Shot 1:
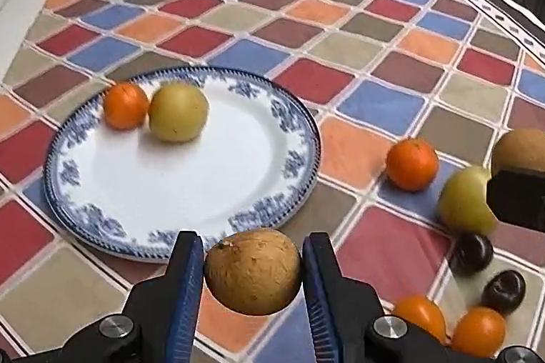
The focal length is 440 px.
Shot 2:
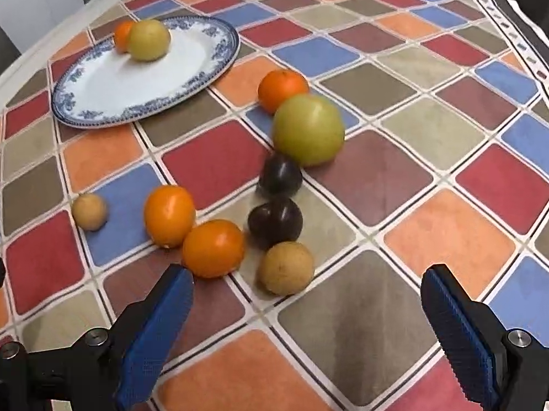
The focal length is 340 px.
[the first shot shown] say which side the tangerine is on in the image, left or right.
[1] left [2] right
2
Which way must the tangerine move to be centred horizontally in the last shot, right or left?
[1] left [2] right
2
